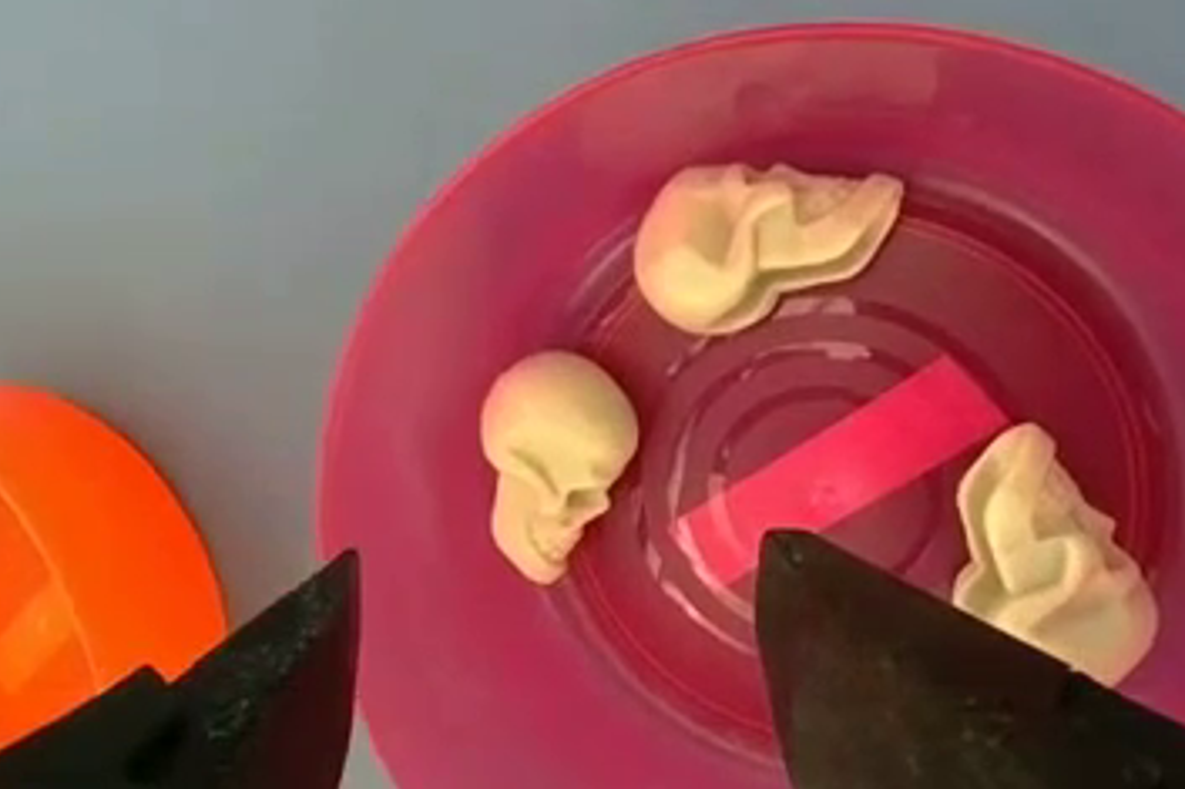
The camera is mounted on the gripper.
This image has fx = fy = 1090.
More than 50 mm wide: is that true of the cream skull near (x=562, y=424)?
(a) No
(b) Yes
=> (a)
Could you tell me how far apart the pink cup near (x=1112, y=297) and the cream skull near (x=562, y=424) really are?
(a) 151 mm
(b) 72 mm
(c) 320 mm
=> (b)
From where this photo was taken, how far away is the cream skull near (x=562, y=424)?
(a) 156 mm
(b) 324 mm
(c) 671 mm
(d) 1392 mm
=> (a)
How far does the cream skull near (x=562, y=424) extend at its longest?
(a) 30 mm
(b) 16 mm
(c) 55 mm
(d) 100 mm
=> (a)
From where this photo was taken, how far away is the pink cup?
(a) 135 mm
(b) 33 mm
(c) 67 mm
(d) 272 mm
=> (a)
